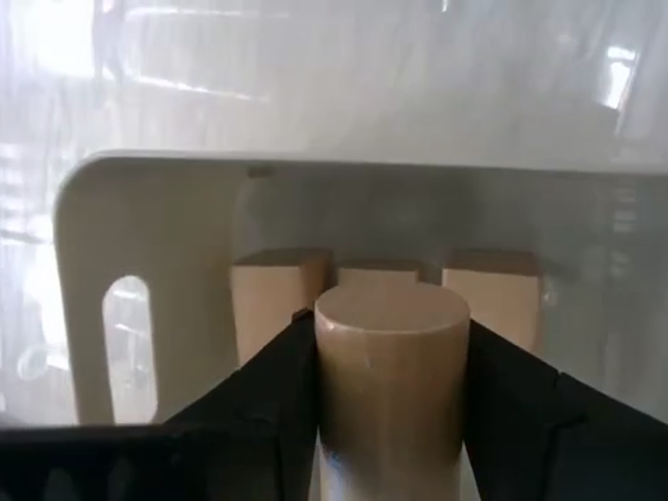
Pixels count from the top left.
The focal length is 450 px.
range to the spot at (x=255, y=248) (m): 0.199
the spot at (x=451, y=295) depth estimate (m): 0.089
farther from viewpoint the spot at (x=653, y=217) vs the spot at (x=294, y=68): spot at (x=294, y=68)
